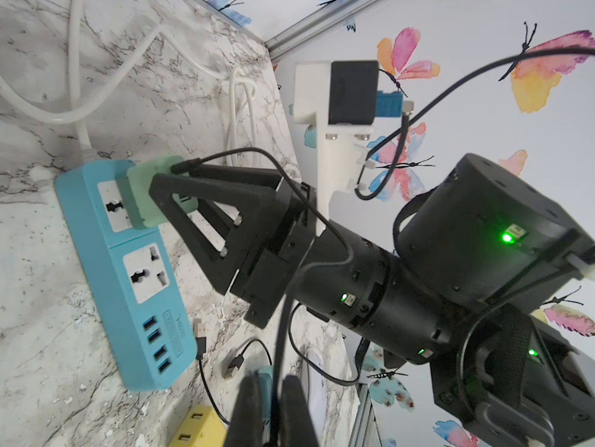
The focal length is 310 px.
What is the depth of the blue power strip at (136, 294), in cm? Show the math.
Physical size ≈ 15.8 cm
Edge pixels: (90, 162), (169, 386)
Size in pixels = √((169 - 90)² + (386 - 162)²) = 238 px
Distance from the camera = focal length · physical size / size in pixels = 310 · 15.8 / 238 = 20.6 cm
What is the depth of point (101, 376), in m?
0.218
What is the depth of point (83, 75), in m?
0.254
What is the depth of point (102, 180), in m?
0.213
